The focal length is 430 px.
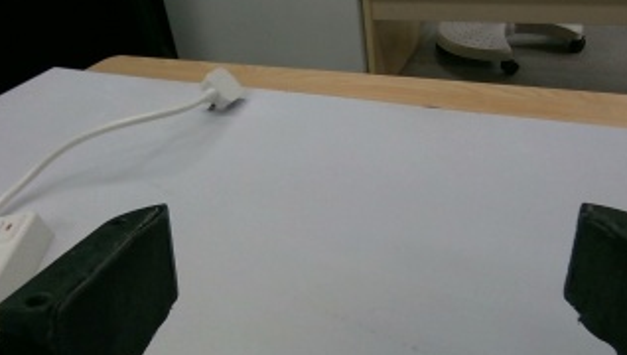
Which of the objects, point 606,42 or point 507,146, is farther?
point 606,42

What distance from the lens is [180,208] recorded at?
13.21 inches

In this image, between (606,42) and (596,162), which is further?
(606,42)

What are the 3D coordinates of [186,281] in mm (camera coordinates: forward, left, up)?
(274, 81, -66)

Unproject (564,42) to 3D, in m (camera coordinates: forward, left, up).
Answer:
(1.750, -1.050, 0.564)

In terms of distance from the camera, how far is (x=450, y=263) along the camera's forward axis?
0.821ft

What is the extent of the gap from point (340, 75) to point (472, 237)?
1.028 feet

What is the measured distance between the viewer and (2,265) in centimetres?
27.9

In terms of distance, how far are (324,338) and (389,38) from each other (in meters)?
1.539

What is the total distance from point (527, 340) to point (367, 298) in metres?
0.084

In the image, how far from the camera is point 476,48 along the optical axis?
1657 millimetres

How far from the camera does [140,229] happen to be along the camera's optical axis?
81 millimetres

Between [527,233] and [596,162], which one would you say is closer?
[527,233]

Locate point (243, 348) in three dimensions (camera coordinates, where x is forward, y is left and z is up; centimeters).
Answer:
(22.9, 3.7, -9.2)

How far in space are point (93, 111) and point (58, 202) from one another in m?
0.173

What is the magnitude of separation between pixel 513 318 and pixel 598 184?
13.1 centimetres

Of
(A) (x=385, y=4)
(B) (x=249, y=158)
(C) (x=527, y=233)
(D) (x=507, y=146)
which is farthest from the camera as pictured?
(A) (x=385, y=4)

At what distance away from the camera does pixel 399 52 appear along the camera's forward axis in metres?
1.738

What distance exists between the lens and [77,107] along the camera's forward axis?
0.521 meters

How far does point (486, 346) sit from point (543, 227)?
95 mm

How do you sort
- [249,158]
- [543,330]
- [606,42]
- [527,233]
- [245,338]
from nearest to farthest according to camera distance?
[543,330] < [245,338] < [527,233] < [249,158] < [606,42]

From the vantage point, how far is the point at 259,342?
0.230 m

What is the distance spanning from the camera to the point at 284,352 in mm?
223
